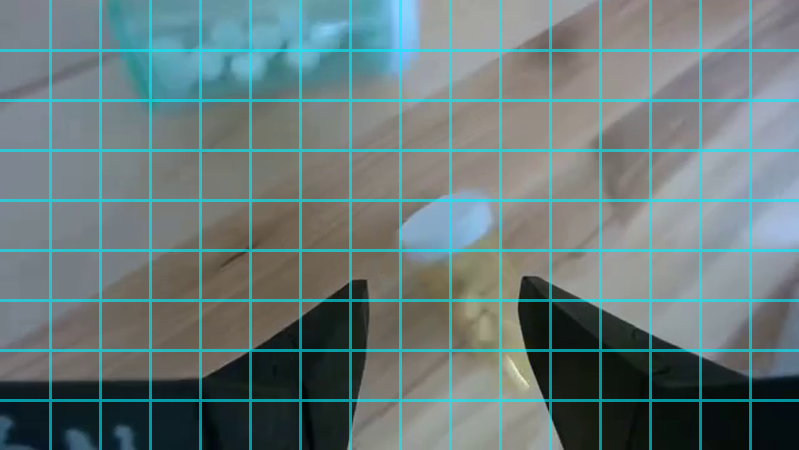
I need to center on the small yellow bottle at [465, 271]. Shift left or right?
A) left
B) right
B
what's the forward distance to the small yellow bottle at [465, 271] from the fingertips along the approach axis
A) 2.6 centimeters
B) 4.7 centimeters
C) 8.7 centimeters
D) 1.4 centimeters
A
